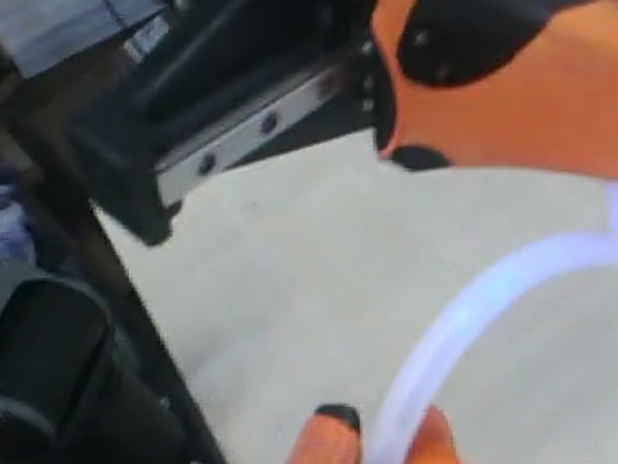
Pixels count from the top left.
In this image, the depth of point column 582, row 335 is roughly 51.0 cm.
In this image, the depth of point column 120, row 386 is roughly 52.8 cm.
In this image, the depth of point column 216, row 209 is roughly 83.1 cm.
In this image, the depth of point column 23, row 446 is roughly 48.2 cm.
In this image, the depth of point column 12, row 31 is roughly 192.0 cm.
